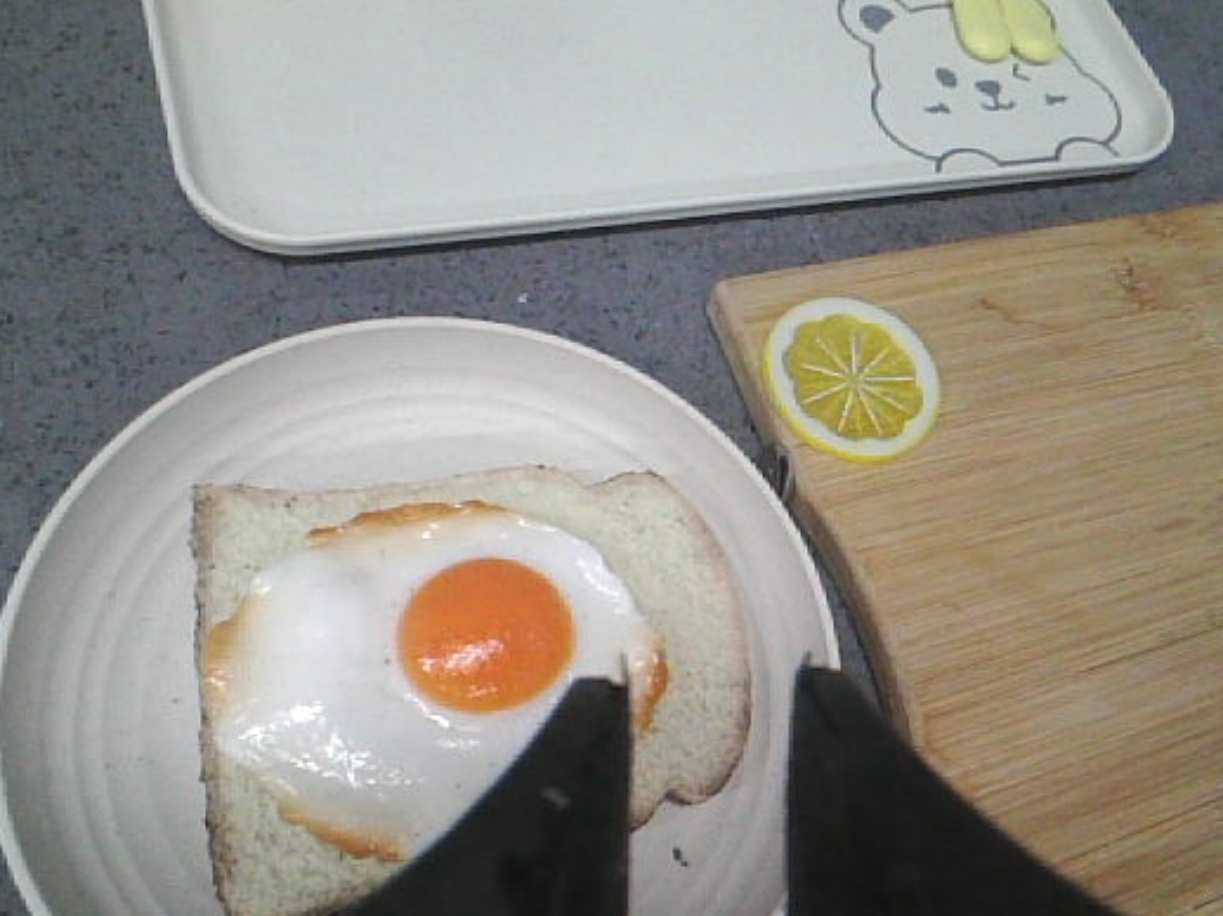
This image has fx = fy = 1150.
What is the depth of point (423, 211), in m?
0.372
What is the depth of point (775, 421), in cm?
34.9
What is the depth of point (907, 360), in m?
0.370
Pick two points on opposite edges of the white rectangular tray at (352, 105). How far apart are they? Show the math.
Physical size ≈ 37.8 cm
Edge pixels: (164, 109), (1169, 109)
Size in pixels = 1169 - 164 = 1005 px
